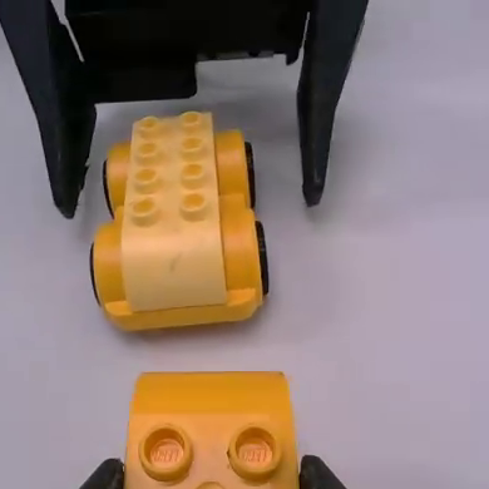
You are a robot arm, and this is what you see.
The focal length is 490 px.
> Would a 32 mm slot accommodate the studded yellow block at column 179, row 260 widthwise? Answer in JSON.
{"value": false}
> If you measured straight from the black wheel at column 261, row 231 to the studded yellow block at column 179, row 260 with a ruler, what would you get? Use millimeters. Answer in JSON.
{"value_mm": 34}
> Give me the depth of the black wheel at column 261, row 231. Use millimeters. Answer in JSON.
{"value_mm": 170}
> Report the depth value at the studded yellow block at column 179, row 260. Use millimeters. Answer in JSON.
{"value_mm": 154}
